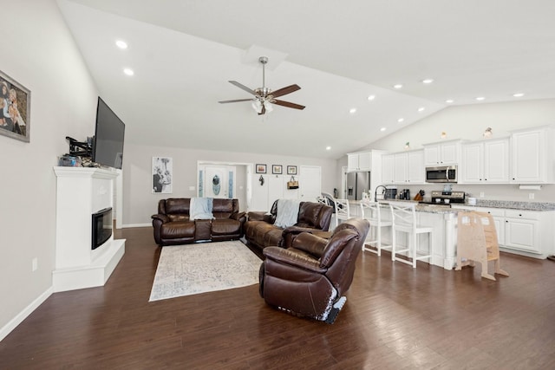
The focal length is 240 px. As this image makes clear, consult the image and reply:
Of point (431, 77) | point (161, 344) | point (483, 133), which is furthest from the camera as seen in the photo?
point (483, 133)

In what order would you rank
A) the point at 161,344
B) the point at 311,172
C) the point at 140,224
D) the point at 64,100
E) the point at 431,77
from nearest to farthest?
the point at 161,344 < the point at 64,100 < the point at 431,77 < the point at 140,224 < the point at 311,172

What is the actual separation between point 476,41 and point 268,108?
257 centimetres

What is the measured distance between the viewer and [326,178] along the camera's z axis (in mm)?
9961

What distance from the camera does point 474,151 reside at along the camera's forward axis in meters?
5.40

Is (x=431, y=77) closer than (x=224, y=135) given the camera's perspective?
Yes

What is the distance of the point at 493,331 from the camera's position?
2.03m

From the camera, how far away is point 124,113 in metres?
5.51

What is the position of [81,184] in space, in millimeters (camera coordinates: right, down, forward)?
(-2387, -11, 2920)

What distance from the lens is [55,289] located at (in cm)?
274

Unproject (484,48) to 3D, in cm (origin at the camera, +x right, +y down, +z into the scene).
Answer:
(244, -161, 282)

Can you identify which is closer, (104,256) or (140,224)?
(104,256)

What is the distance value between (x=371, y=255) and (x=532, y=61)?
3.49 metres

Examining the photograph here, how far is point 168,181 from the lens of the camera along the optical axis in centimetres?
742

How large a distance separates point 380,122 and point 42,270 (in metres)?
7.58

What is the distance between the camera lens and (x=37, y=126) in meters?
2.43

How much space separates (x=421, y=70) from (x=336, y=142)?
469cm

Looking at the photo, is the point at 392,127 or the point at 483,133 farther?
the point at 392,127

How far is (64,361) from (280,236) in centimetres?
275

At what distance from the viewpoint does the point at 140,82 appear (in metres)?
4.38

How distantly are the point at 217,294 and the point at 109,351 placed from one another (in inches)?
43.2

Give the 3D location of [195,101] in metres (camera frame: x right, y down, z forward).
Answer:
(-1.76, -1.78, 5.13)

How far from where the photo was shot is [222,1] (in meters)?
2.32
